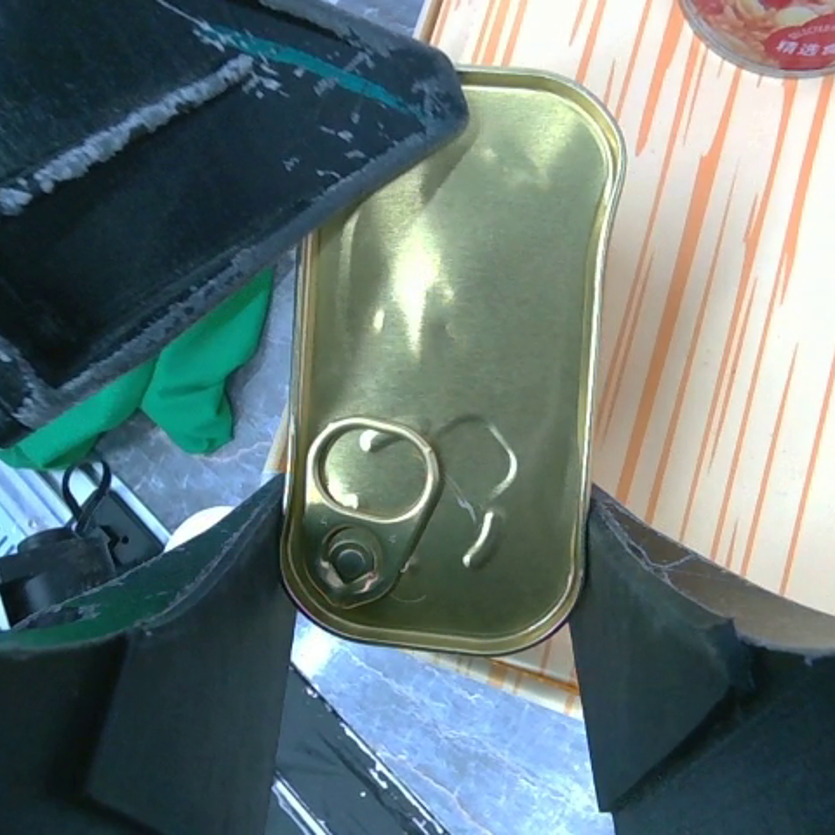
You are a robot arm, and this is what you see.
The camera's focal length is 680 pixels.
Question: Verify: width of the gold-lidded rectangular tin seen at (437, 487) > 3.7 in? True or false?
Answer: False.

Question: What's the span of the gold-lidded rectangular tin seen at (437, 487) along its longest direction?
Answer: 4.0 in.

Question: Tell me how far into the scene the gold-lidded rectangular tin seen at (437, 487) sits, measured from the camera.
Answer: 4.6 in.

